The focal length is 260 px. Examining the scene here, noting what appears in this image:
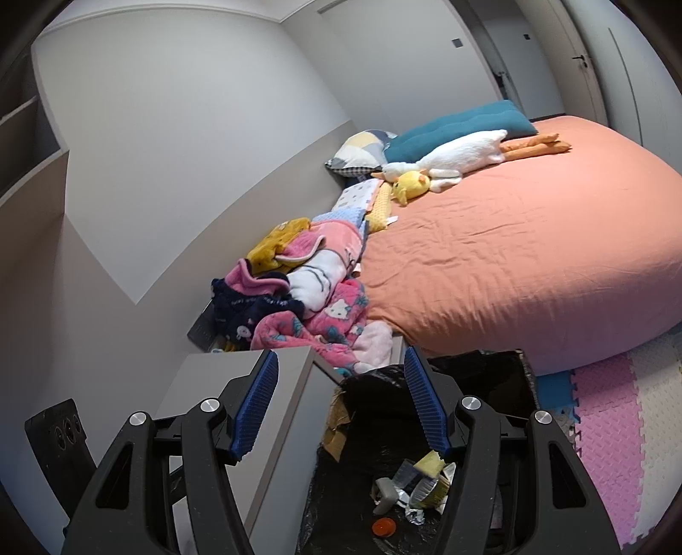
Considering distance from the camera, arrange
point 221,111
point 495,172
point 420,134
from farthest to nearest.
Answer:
point 420,134
point 495,172
point 221,111

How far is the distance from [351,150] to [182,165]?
3.972ft

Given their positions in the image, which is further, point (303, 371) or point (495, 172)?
point (495, 172)

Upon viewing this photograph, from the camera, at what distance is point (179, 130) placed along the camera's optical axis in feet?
2.41

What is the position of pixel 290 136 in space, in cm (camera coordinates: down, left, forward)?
(-90.4, 30.6, 136.9)

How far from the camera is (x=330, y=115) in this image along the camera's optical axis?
1933 millimetres

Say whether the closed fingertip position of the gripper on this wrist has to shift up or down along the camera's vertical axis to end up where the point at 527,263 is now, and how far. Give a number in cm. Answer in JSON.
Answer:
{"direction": "up", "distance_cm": 10.5}

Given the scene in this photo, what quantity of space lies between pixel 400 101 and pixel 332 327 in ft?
8.09

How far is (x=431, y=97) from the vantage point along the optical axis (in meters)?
1.96

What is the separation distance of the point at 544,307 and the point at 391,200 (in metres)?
1.02

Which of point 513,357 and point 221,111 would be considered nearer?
point 513,357

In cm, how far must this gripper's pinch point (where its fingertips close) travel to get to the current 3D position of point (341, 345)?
53.0

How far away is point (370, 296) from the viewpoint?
865 mm

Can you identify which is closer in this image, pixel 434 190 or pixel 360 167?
pixel 434 190

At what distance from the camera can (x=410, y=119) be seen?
7.145 feet

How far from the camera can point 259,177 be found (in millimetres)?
1088

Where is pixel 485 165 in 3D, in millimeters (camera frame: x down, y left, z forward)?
(-629, -742, 1094)

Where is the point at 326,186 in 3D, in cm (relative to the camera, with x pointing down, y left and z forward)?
(-63.5, 9.8, 157.3)

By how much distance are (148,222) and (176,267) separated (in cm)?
17.5

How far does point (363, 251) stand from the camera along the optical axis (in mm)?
1134

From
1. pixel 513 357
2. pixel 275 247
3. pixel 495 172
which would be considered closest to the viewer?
pixel 513 357

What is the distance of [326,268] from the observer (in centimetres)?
84.9

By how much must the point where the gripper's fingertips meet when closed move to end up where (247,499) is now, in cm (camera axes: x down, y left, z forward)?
(24.0, 12.5, 11.2)

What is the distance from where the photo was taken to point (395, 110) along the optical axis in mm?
2158

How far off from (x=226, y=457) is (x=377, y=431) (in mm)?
492

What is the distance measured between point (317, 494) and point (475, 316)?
0.58 m

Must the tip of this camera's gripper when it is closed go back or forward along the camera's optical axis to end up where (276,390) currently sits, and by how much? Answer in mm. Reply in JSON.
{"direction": "forward", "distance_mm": 245}
